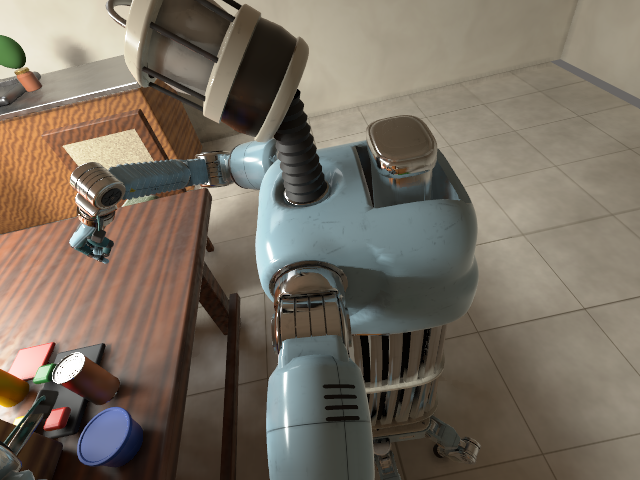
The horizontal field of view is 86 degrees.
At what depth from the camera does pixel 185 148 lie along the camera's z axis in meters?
2.816

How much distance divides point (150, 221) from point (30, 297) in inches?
16.67

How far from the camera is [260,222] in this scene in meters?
0.558

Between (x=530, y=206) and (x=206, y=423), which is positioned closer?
(x=206, y=423)

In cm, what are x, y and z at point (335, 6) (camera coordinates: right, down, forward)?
(12.4, -187.1, 275.2)

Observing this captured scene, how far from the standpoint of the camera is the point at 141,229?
4.055ft

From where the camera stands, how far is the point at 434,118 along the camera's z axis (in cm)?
295.8

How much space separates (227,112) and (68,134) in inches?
65.04

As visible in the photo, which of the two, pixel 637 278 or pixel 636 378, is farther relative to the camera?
pixel 637 278

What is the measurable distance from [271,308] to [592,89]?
3156 millimetres

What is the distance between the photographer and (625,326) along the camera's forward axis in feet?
4.900

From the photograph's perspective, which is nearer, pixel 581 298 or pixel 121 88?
pixel 581 298

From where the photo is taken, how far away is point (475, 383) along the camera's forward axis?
1.438 meters

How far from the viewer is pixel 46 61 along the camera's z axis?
2730 millimetres

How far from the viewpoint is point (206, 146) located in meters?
3.318

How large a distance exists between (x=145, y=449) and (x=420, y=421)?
2.693 feet

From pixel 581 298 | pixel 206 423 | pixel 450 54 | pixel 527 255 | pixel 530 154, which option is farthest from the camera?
pixel 450 54

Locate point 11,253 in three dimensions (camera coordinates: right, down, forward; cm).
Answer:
(-114.1, 5.0, 127.0)

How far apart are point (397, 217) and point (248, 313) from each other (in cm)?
154.2

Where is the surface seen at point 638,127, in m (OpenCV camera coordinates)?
(2.234, -0.789, 2.409)

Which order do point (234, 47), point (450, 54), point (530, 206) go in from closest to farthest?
point (234, 47), point (530, 206), point (450, 54)

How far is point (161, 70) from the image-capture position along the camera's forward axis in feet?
1.303

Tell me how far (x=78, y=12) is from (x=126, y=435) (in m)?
3.129
